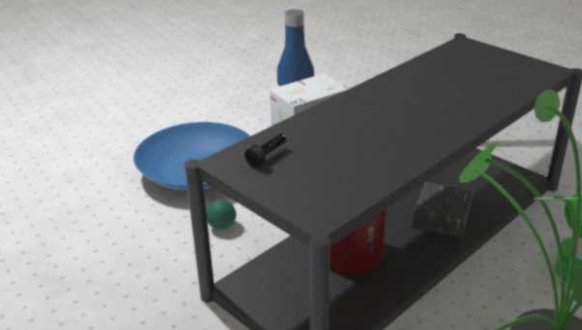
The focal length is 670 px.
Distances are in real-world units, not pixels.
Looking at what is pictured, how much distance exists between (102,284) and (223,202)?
0.190m

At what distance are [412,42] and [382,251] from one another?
788 mm

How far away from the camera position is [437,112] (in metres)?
0.822

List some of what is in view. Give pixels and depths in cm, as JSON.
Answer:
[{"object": "ball", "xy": [221, 214], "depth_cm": 92.5}, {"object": "bolt", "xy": [260, 153], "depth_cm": 71.4}, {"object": "bowl", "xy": [180, 147], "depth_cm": 112.3}]

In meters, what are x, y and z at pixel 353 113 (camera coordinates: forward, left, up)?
(0.824, -0.077, 0.063)

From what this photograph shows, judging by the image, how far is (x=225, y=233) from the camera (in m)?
0.945

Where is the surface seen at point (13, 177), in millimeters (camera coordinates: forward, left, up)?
(1077, 438, -20)

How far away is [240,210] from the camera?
989 millimetres

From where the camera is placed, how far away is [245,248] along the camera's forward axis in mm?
916

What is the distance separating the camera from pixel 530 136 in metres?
1.153

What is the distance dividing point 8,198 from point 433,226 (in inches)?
24.86

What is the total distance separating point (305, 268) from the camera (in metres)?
0.855

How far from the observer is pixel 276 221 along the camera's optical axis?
0.657 metres

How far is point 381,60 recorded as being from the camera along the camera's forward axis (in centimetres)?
143.6
